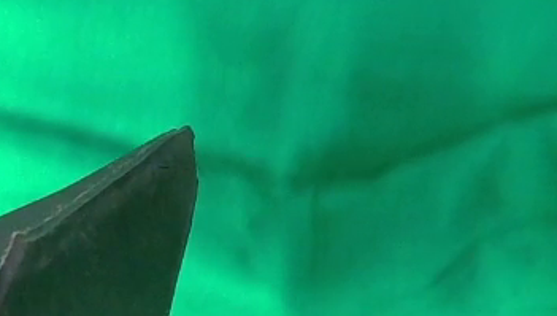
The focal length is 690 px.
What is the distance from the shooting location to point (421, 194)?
0.546 feet

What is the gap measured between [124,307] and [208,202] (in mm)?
64

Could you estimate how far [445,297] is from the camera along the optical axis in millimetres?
175

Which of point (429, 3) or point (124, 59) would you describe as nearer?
point (429, 3)

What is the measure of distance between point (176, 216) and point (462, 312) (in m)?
0.078

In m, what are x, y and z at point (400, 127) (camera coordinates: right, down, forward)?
(0.029, -0.007, 0.162)

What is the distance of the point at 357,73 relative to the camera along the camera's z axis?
0.160m

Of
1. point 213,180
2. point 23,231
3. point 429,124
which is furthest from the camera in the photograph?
point 213,180

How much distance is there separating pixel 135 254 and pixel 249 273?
6.5cm

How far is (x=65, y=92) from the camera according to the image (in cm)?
18.3

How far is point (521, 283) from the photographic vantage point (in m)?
0.168

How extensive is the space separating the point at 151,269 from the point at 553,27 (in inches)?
3.84

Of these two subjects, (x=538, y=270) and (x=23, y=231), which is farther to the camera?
(x=538, y=270)

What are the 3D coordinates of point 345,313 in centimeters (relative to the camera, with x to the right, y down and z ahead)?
(1.8, 4.1, 18.3)

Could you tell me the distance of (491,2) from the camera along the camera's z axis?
14.6 centimetres

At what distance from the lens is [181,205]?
15.1 centimetres

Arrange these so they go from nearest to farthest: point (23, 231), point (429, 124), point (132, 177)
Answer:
1. point (23, 231)
2. point (132, 177)
3. point (429, 124)

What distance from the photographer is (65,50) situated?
179 mm

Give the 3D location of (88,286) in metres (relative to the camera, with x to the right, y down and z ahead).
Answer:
(-0.027, 0.019, 0.108)

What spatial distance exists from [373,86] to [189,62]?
4.5cm

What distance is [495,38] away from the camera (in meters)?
0.149

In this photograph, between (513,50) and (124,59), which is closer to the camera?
(513,50)
